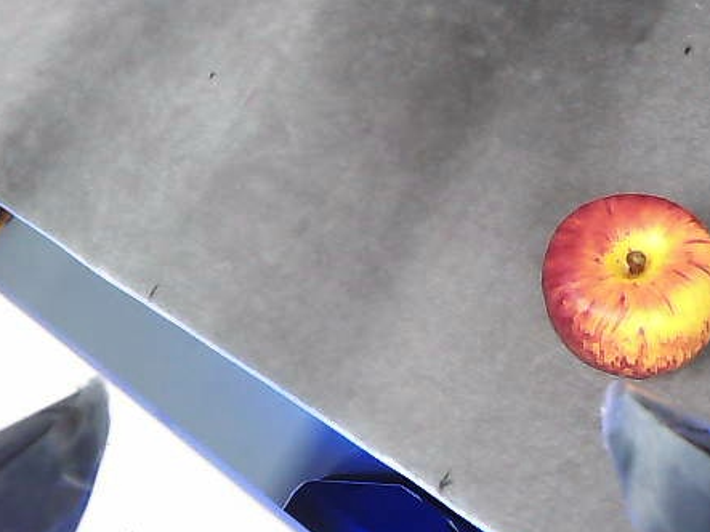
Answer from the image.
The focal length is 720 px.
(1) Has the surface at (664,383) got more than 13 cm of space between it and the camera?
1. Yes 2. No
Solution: 1
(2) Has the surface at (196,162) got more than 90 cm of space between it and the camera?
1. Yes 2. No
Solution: 2
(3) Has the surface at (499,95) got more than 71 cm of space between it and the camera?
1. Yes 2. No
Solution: 2
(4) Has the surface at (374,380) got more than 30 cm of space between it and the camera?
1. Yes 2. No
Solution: 1
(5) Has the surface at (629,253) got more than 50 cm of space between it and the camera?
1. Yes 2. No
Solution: 2
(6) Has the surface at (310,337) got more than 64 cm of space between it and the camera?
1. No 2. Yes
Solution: 1
